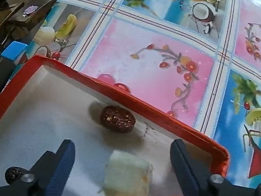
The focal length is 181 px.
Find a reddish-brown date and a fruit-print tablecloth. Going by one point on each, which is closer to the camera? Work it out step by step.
Reddish-brown date: at (117, 119), depth ~ 13.3 cm
Fruit-print tablecloth: at (153, 60), depth ~ 16.9 cm
Compare the depths: 13.3 < 16.9
Answer: reddish-brown date
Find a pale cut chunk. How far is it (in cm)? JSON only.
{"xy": [127, 180], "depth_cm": 9.7}
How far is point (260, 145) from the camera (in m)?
0.12
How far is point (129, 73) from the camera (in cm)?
16.8
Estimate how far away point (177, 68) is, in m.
0.16
